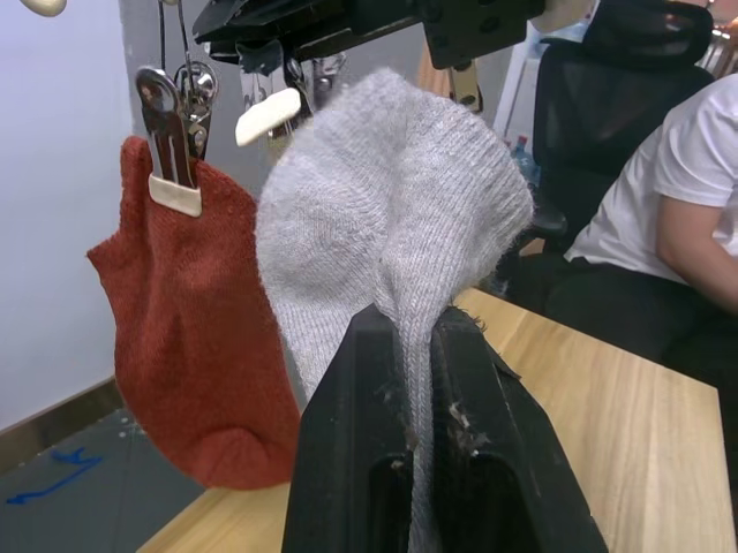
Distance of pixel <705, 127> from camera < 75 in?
yep

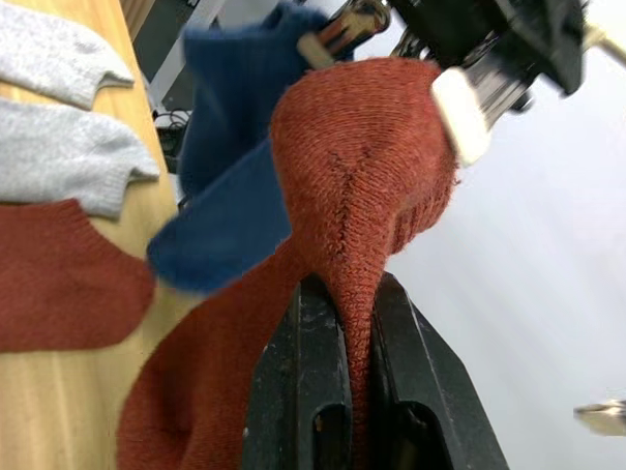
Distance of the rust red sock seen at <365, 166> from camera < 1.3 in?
nope

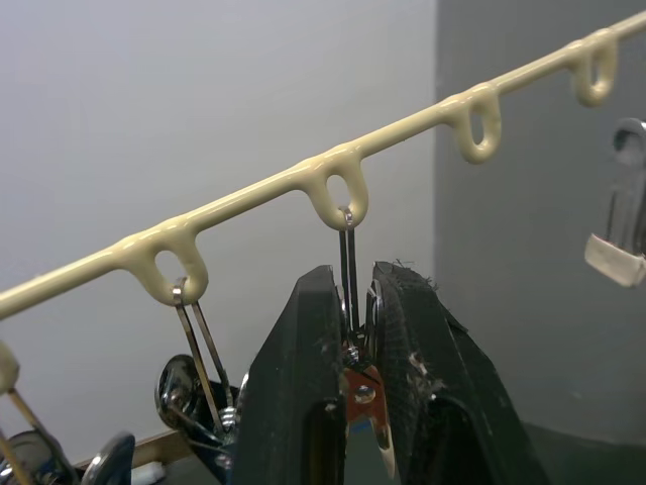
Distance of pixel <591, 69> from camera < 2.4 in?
nope

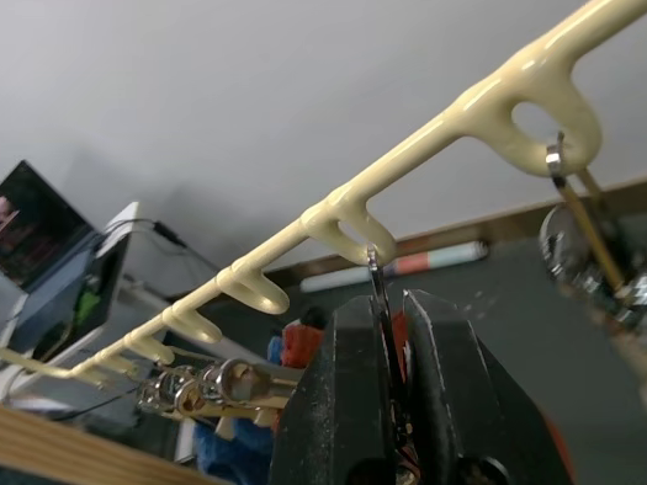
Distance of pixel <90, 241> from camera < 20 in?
nope

